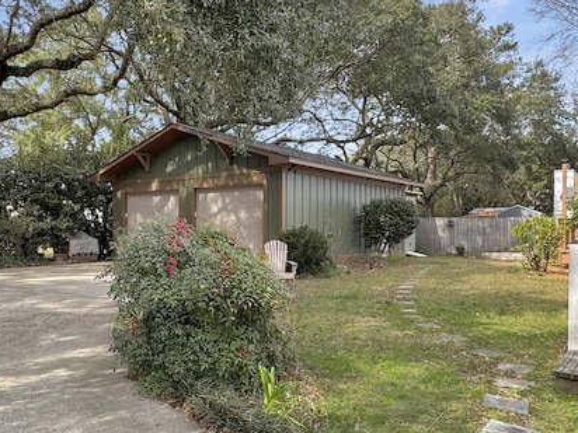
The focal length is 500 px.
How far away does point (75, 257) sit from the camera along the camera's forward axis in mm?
12964

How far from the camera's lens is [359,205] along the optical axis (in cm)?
1318

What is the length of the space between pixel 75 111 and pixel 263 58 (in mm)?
16435

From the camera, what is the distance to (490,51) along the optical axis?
21780mm

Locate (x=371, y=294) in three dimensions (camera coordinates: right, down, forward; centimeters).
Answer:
(120, 118, 746)

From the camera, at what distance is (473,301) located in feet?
22.5

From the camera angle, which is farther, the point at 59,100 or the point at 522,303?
the point at 59,100

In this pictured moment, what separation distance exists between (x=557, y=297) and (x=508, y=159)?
16267 millimetres

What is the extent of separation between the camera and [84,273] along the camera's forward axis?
32.3 ft

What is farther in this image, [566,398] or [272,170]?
[272,170]

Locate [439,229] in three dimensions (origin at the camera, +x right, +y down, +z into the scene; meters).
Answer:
(5.28, 0.47, 17.99)

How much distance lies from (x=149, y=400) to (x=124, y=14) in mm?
3631

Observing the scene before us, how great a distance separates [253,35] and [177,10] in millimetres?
771

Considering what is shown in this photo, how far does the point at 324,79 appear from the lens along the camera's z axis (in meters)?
15.4

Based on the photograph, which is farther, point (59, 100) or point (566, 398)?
point (59, 100)

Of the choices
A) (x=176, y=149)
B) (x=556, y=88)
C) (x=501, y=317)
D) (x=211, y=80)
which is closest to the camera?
(x=211, y=80)

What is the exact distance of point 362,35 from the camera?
1409cm

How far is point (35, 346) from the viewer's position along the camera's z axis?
13.5ft

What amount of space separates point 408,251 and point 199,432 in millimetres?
14815

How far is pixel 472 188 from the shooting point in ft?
96.0

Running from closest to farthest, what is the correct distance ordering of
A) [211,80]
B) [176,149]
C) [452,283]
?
[211,80] → [452,283] → [176,149]

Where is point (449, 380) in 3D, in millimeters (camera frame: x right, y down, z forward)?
(1100, 1136, 3479)

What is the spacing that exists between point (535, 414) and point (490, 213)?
20568mm
